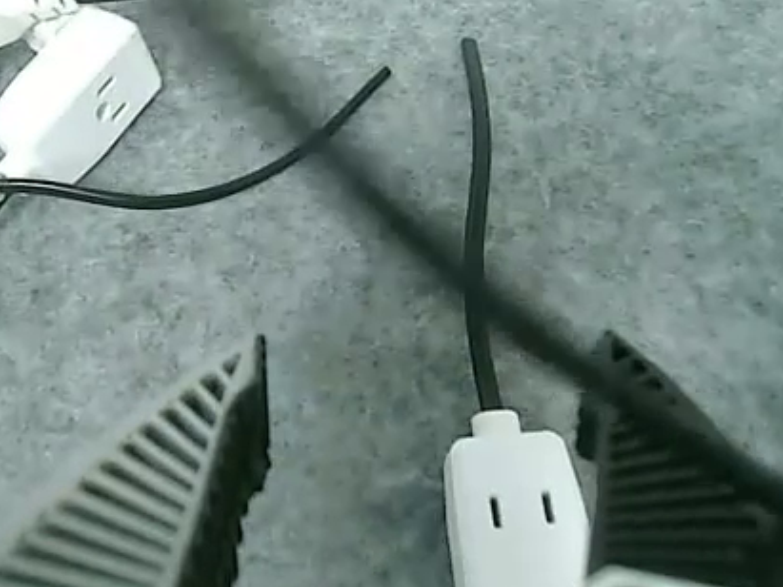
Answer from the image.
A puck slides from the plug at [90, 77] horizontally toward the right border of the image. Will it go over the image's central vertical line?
Yes
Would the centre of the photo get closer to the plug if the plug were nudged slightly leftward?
No
